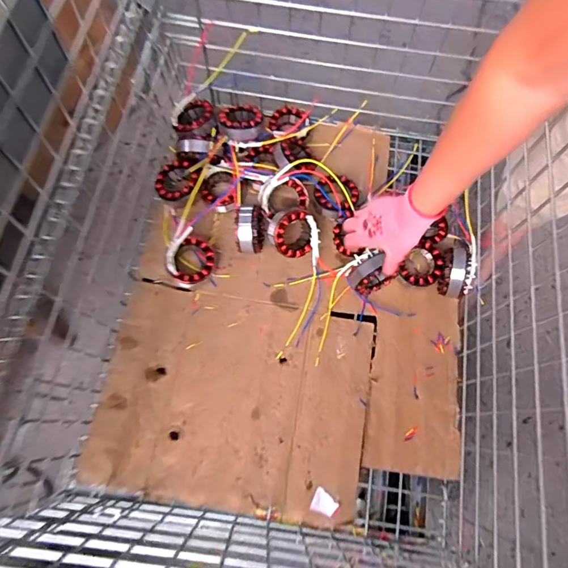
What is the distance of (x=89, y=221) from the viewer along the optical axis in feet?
1.85

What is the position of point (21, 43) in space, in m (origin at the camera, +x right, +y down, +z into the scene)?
(-0.249, -0.228, 0.394)

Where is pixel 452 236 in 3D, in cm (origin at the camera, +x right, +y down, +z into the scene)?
(31.1, -8.8, 76.7)

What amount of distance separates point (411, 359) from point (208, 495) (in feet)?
1.31

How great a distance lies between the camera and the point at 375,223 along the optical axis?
0.56 metres

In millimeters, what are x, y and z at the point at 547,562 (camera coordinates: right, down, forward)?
(262, 277, 413)

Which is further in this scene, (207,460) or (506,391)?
(207,460)

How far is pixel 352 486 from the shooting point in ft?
2.14

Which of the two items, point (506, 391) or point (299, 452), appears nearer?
point (506, 391)

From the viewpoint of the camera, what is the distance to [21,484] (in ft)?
1.70

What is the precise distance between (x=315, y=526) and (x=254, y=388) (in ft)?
0.75

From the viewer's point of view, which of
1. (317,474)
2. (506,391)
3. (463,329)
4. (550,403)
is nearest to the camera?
(550,403)

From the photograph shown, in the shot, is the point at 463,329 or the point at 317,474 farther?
the point at 463,329

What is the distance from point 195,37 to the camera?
720mm

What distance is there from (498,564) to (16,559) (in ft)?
1.71

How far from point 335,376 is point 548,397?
326 millimetres

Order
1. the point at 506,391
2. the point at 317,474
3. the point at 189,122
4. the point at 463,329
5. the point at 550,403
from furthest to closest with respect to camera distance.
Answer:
the point at 189,122
the point at 463,329
the point at 317,474
the point at 506,391
the point at 550,403

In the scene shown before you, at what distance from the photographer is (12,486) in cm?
50.6

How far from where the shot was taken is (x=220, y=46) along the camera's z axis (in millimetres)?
731

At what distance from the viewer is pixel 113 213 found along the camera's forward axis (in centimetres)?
63.8

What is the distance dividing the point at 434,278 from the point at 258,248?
1.039 feet

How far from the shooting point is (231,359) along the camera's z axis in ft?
2.35

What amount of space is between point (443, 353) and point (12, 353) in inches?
25.12
